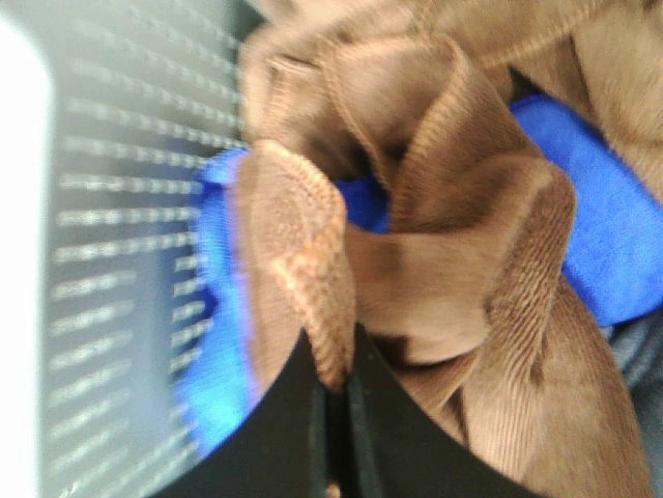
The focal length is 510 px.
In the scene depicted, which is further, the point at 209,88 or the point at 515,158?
the point at 209,88

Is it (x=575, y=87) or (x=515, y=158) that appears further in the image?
(x=575, y=87)

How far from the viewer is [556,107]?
0.196 m

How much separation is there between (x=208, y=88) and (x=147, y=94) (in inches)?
1.48

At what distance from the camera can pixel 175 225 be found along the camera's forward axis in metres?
0.187

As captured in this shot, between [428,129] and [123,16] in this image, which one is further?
[428,129]

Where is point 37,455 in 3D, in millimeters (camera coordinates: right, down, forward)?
(-78, 62, 139)

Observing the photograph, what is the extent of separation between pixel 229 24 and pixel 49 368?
140 mm

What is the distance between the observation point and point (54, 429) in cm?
14.2

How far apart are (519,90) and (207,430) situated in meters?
0.182

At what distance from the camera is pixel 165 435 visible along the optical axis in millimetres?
197

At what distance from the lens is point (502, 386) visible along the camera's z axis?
16.0 centimetres

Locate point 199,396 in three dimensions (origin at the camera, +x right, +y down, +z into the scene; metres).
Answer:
(-0.051, 0.067, 0.203)

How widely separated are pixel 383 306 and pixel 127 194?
0.281 feet

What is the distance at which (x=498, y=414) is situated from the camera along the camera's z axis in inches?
6.36

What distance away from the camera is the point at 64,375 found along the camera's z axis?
0.143 metres

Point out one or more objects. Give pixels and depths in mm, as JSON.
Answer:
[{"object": "blue cloth", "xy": [611, 239], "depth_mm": 183}, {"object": "towel", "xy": [445, 260], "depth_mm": 146}]

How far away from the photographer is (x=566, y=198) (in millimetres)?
157
